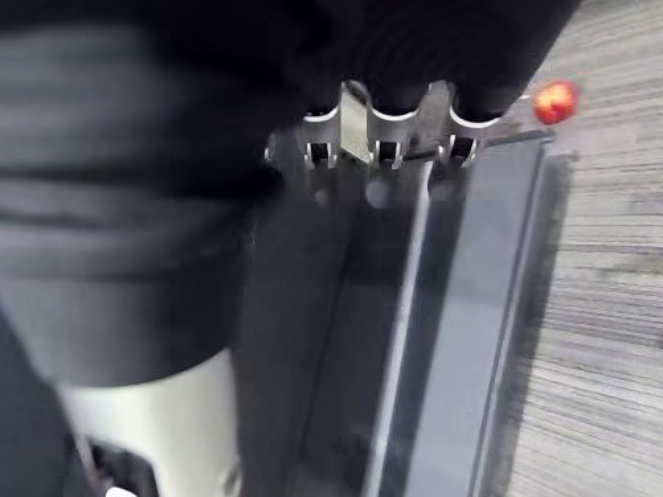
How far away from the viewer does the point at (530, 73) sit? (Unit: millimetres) 83
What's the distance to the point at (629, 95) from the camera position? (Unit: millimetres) 629
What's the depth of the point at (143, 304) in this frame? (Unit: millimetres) 70
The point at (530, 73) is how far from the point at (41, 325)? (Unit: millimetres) 104
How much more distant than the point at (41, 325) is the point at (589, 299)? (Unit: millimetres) 501
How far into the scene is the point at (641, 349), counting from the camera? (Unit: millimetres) 519
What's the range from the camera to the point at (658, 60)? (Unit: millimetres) 613
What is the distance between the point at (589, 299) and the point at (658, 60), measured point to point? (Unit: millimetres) 373
